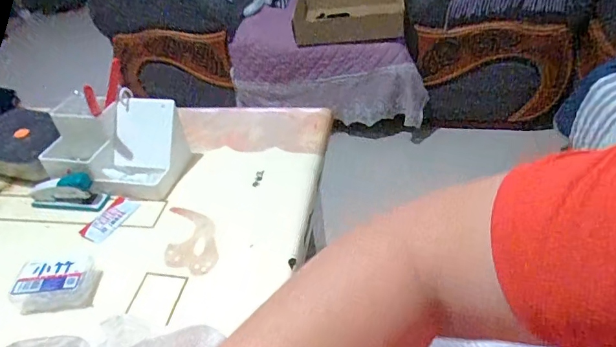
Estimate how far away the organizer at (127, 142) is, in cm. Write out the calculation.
Edges: (40, 155), (187, 170)
Actual size ≈ 22.3 cm
Size in pixels = √((187 - 40)² + (170 - 155)²) = 148 px
Focal length ≈ 450 px
Distance = focal length · actual size / size in pixels = 450 · 22.3 / 148 = 67.8 cm
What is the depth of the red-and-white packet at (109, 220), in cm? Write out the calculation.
Edges: (89, 240), (133, 200)
Actual size ≈ 8.3 cm
Size in pixels = √((133 - 89)² + (240 - 200)²) = 59 px
Distance = focal length · actual size / size in pixels = 450 · 8.3 / 59 = 63.3 cm
